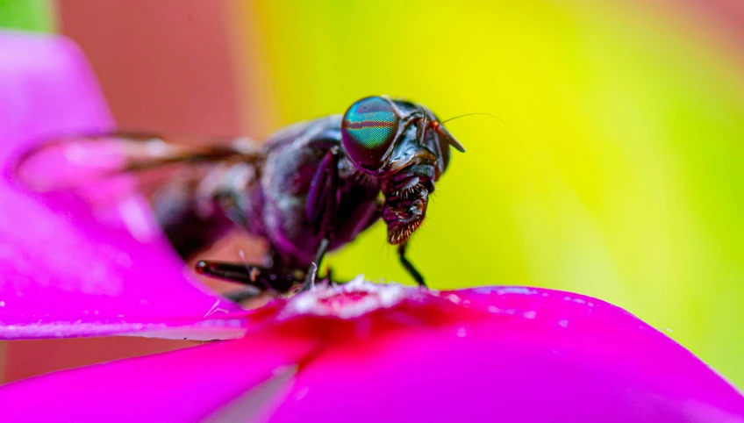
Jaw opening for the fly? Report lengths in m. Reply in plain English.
Width-wise, the fly comes in at 0.004 m.
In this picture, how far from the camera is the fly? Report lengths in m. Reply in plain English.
As far as I can tell, the fly is 0.031 m from the camera.
